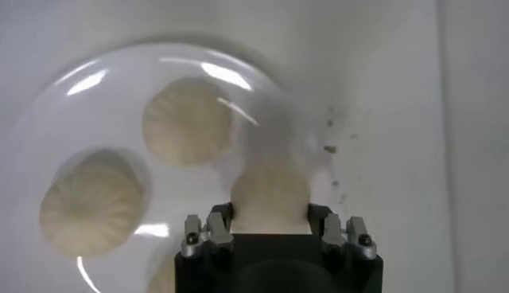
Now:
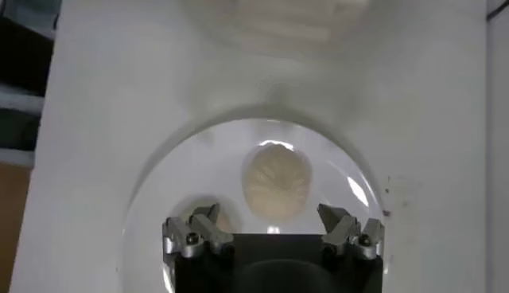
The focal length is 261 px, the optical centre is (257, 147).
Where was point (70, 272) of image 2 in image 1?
out of view
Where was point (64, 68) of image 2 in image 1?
out of view
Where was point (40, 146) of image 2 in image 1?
out of view
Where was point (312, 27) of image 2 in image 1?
out of view
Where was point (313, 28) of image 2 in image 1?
out of view
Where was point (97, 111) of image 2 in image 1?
out of view
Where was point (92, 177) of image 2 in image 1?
out of view
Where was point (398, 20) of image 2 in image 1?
out of view
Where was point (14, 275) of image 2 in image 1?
out of view
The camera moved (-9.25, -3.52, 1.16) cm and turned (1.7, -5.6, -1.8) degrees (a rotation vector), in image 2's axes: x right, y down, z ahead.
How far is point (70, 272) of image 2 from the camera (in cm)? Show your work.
In image 1: out of view, so can't triangulate
Depth ≈ 28.7 cm
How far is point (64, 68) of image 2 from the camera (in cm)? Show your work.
In image 1: out of view, so can't triangulate
Depth ≈ 30.8 cm
